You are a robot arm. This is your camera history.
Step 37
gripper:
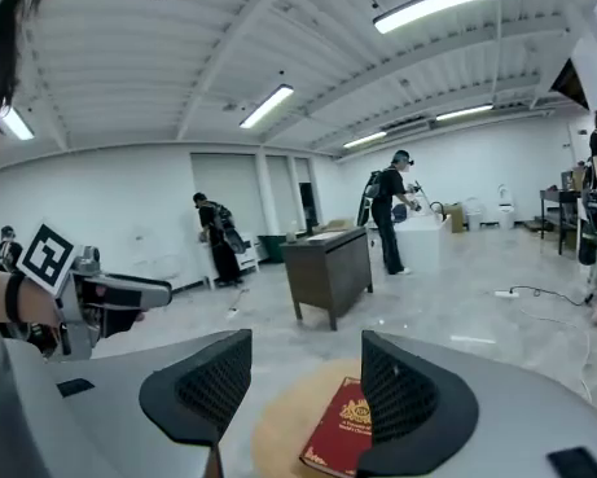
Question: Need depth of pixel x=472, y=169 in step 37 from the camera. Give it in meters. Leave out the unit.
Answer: 3.38

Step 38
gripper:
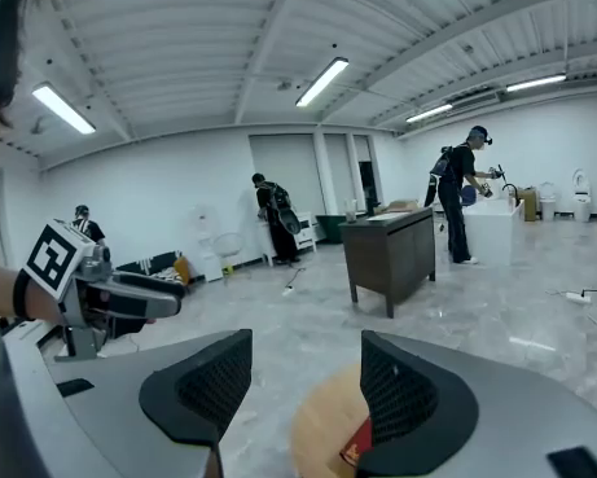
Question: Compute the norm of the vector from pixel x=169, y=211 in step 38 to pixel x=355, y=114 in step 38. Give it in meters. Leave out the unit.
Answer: 4.59

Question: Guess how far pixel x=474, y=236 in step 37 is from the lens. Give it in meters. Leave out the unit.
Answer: 3.18

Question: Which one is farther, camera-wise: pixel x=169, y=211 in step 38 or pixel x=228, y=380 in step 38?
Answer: pixel x=169, y=211 in step 38

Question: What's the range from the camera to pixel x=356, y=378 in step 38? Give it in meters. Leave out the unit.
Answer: 0.50

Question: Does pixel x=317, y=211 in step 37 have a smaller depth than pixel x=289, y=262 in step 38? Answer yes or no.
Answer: no

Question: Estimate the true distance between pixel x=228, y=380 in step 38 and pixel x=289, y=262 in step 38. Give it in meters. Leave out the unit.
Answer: 3.45

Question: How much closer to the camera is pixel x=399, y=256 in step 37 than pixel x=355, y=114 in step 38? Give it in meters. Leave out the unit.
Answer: 1.77

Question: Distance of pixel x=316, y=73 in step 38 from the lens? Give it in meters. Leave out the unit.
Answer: 2.44

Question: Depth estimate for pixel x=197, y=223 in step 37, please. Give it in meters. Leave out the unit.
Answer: 3.49

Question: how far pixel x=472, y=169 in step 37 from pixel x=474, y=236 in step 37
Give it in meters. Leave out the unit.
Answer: 1.59

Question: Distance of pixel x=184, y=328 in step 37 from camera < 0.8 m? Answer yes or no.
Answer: no

